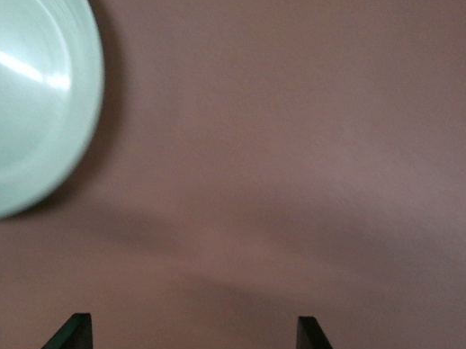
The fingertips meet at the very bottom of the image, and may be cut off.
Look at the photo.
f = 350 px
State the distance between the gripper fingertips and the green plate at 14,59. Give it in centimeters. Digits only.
21.6
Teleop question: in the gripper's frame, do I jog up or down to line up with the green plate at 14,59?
up
